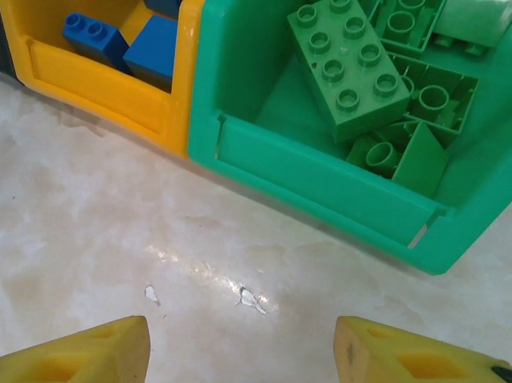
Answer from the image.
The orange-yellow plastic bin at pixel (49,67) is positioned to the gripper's left.
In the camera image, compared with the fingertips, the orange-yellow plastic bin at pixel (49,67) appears higher.
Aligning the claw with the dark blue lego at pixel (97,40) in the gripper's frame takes 7.6 cm left and 7.6 cm up.
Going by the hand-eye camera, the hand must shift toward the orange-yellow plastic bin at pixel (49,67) up.
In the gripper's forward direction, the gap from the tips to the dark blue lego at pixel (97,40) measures 13.0 cm.
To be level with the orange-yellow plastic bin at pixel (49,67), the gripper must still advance 12.5 cm.
